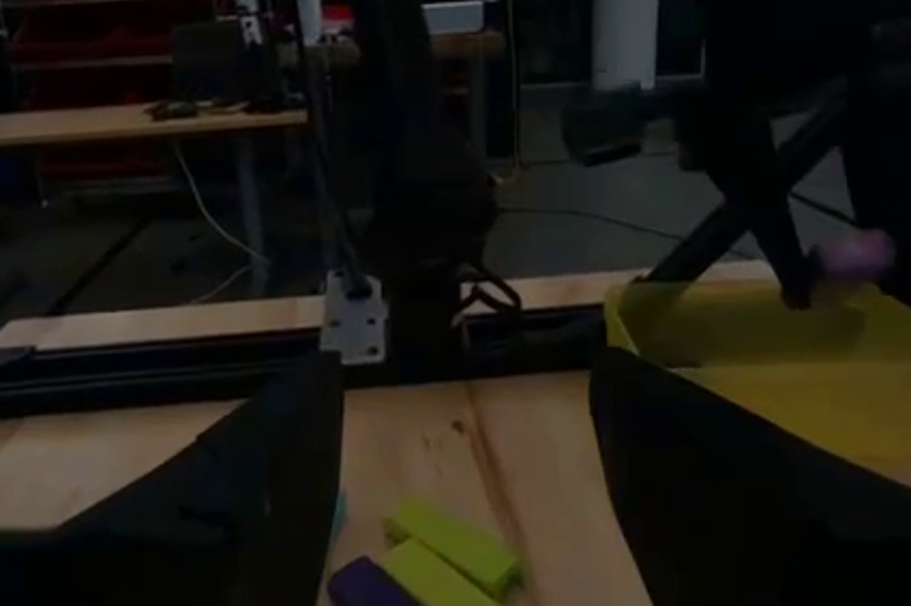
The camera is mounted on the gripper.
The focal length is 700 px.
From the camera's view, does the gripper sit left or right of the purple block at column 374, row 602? right
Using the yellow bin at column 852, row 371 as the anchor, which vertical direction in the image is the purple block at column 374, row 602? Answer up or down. down
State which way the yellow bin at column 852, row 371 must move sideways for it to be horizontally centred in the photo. left
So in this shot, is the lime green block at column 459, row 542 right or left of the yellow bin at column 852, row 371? left
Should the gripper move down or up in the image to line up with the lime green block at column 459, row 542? down
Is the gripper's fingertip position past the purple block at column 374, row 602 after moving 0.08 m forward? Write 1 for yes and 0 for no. 0
